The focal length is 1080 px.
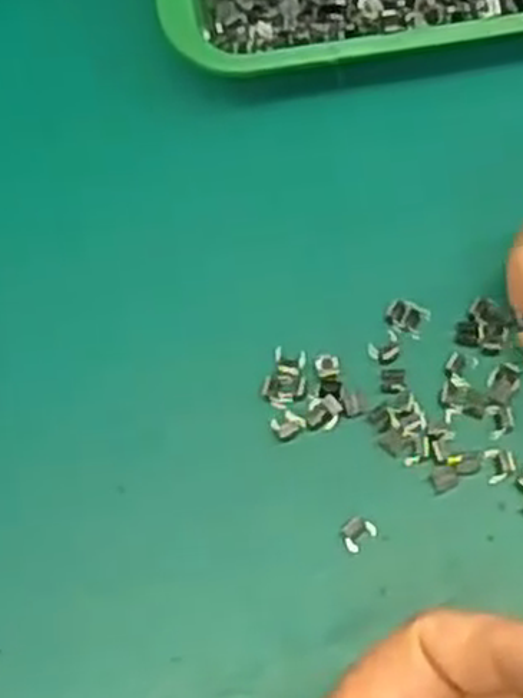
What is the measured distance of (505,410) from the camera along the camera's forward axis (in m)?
0.295

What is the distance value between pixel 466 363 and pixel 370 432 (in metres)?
0.034

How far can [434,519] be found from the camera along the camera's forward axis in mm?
288

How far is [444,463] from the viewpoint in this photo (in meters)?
0.290

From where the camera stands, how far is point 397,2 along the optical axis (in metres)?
0.321

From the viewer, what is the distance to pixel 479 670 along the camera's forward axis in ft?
0.747

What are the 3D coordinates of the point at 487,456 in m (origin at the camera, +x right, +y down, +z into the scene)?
(0.062, 0.029, 0.291)

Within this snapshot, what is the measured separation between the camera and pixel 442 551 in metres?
0.285

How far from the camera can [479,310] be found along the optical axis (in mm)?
304

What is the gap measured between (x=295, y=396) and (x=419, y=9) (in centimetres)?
12.3

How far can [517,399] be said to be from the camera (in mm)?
297

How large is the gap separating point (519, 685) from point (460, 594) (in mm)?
61

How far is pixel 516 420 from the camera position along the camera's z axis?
0.294 meters

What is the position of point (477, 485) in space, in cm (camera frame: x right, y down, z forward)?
(5.9, 3.7, 29.0)

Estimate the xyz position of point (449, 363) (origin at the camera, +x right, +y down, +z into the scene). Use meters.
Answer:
(0.053, 0.004, 0.300)
